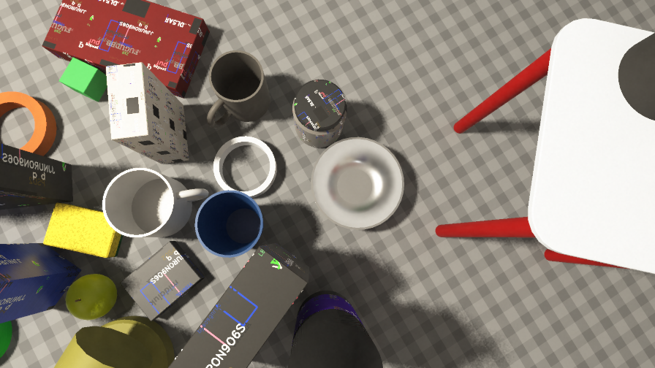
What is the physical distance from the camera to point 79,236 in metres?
0.57

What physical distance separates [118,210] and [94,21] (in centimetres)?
29.0

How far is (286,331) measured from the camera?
1.940 feet

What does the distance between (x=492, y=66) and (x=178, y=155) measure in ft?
1.70

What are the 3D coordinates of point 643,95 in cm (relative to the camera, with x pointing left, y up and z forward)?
(-26.0, 7.3, 32.9)

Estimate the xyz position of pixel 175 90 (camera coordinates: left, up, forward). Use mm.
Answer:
(227, 140, 597)

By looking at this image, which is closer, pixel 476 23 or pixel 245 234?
pixel 245 234

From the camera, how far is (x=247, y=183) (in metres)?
0.62

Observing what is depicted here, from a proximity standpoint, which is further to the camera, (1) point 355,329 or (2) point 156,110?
(2) point 156,110

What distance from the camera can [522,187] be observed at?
2.081ft

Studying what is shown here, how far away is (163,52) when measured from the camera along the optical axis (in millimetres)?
597

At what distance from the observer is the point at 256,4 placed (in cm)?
65.7

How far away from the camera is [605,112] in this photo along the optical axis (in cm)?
34.4

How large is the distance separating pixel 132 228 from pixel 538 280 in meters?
0.61

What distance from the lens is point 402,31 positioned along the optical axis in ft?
2.17

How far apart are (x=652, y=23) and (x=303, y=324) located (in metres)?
0.76

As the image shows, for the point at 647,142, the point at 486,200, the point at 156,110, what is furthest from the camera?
the point at 486,200
